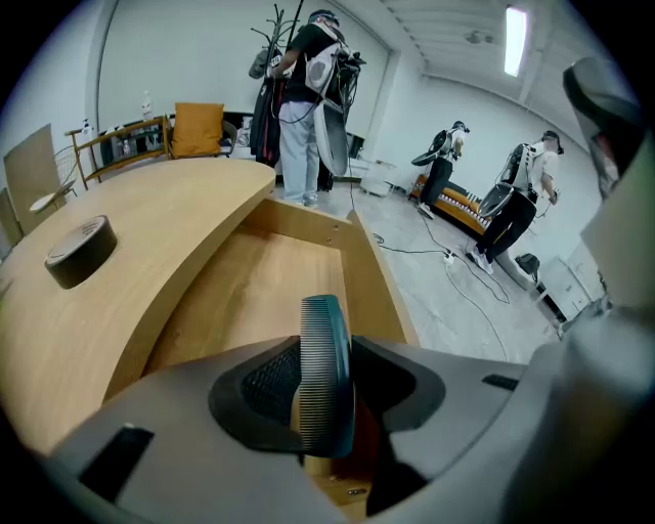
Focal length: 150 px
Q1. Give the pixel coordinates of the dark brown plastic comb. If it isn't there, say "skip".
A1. skip

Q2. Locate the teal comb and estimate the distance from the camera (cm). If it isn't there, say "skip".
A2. (324, 343), 9 cm

